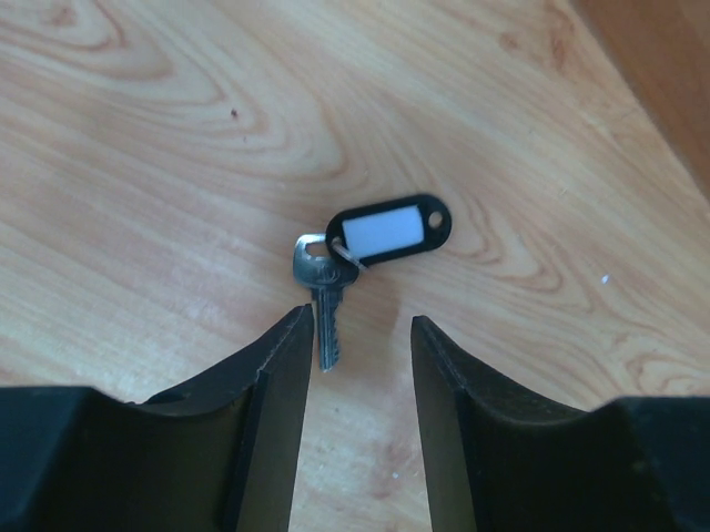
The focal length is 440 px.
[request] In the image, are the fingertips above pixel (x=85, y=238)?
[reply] No
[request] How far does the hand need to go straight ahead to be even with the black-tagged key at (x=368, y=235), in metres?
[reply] About 0.031 metres
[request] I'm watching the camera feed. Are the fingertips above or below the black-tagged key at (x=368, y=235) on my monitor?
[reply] Below
